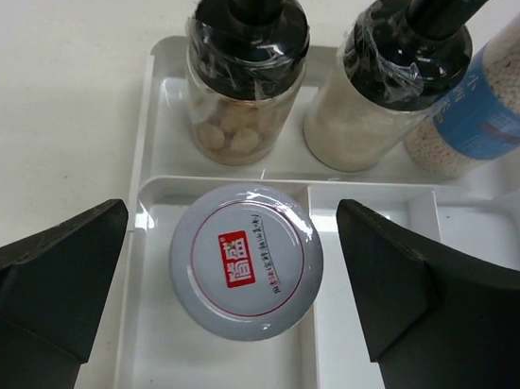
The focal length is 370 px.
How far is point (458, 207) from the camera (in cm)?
26.2
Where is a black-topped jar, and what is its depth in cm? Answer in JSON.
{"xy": [247, 27], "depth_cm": 16.1}
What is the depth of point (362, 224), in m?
0.118
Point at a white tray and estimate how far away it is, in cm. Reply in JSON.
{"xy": [165, 351], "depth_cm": 21.6}
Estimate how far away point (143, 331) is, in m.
0.218
